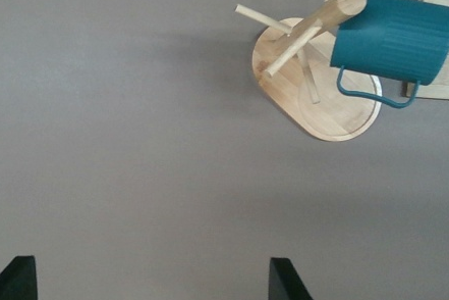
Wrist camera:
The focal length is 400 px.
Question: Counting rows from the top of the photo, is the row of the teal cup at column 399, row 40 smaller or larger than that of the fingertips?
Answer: smaller

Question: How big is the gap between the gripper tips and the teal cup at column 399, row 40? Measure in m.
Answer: 0.328

